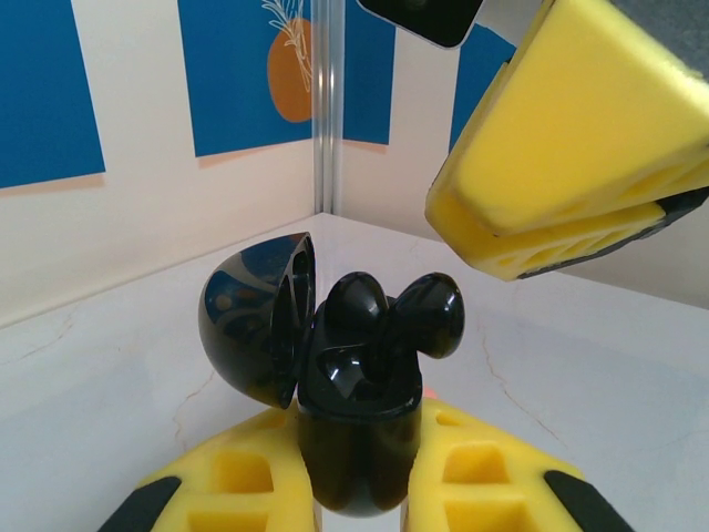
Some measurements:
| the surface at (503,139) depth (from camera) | 0.073 meters. |
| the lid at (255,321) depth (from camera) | 0.062 meters. |
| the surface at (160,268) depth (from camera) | 0.593 meters. |
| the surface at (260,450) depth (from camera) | 0.069 meters. |
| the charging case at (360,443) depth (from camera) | 0.063 meters. |
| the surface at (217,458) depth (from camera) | 0.068 meters. |
